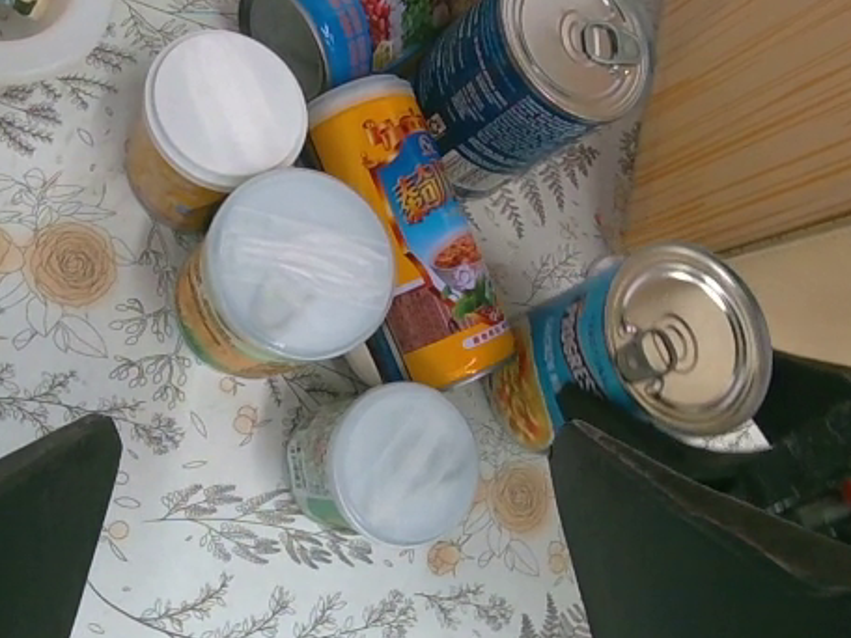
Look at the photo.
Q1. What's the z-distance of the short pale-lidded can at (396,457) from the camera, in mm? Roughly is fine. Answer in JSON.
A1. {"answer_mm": 297}

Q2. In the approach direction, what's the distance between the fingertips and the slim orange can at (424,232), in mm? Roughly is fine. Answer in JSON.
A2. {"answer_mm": 165}

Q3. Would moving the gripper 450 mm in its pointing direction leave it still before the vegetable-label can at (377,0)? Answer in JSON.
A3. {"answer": false}

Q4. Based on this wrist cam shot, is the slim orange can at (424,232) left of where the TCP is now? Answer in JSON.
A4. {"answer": false}

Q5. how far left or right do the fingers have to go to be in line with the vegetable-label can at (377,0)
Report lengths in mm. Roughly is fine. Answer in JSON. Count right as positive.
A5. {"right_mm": 20}

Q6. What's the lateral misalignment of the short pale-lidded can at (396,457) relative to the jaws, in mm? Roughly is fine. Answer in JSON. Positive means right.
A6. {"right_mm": 25}

